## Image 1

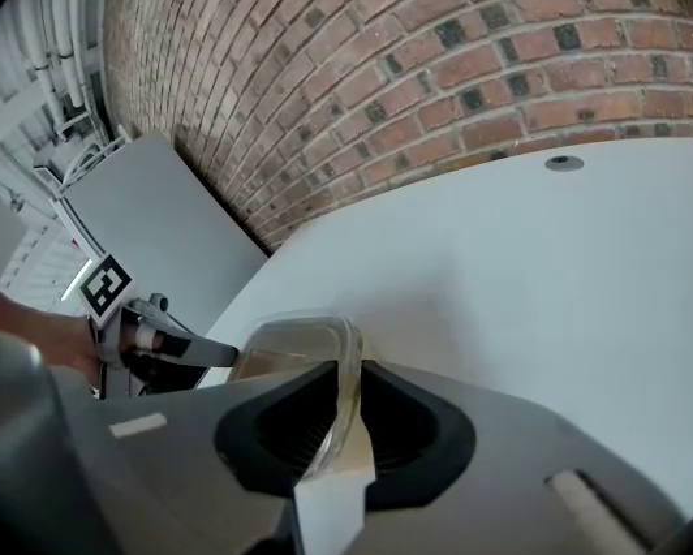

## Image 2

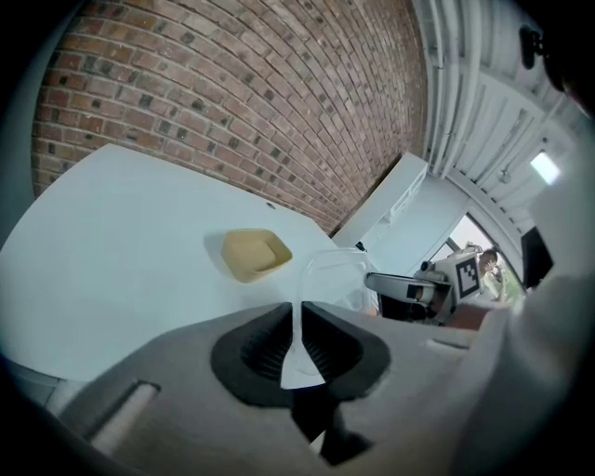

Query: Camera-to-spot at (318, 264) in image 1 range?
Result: About 0.386 m.
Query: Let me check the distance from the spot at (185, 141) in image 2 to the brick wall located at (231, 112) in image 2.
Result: About 0.198 m.
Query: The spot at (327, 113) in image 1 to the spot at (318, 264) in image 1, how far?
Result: About 0.341 m.
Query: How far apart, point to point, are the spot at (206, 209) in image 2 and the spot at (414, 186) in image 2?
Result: About 1.705 m.
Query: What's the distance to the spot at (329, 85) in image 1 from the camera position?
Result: About 0.303 m.
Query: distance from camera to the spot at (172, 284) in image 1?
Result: About 0.645 m.
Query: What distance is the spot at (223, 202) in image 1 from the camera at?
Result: About 0.888 m.
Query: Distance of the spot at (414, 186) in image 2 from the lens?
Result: About 1.147 m.
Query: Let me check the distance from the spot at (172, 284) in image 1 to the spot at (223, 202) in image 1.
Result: About 0.485 m.
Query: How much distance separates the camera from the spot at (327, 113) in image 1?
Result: About 0.355 m.
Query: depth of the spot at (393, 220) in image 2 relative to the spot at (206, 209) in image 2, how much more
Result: About 1.472 m.
